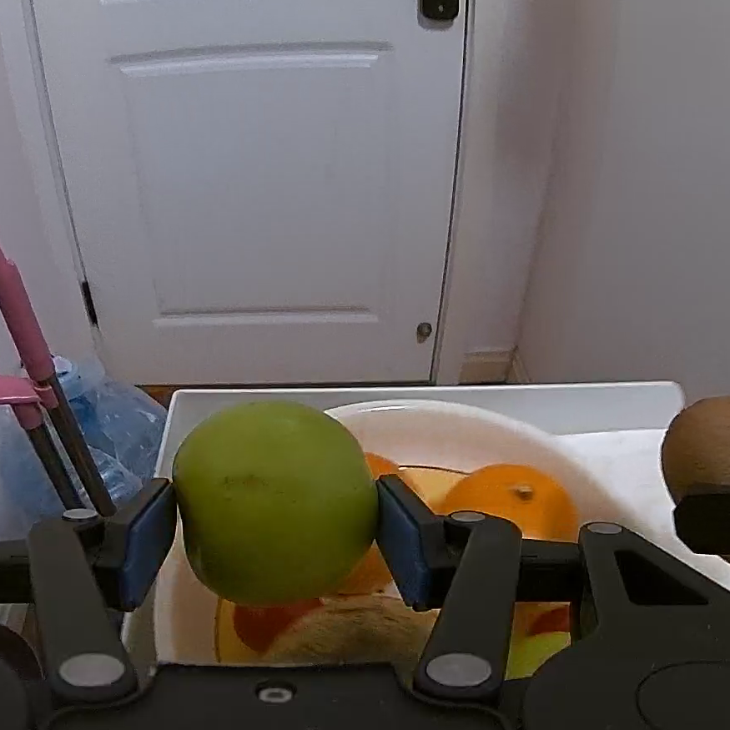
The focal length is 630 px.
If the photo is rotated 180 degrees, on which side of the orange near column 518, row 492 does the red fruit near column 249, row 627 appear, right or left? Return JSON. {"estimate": "right"}
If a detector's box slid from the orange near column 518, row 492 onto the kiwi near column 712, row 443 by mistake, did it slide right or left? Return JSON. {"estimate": "right"}
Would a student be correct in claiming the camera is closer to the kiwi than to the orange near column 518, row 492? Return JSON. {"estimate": "yes"}
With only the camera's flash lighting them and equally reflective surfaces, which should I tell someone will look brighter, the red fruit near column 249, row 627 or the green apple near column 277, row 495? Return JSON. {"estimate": "the green apple"}
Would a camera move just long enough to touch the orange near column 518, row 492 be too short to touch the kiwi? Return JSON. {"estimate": "no"}
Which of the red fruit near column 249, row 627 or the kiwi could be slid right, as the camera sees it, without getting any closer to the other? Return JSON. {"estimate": "the kiwi"}
